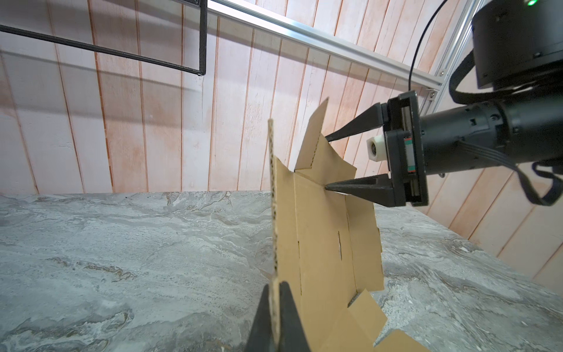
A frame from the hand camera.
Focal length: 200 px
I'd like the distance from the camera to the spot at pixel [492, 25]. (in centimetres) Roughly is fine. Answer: 15 centimetres.
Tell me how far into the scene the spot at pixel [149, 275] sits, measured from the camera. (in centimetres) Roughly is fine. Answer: 28 centimetres.
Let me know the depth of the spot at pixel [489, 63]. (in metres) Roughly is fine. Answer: 0.16 metres.
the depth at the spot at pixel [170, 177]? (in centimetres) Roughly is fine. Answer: 46 centimetres.
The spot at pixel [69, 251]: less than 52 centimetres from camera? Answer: Yes.
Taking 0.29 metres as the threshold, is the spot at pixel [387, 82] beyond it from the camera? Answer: Yes.
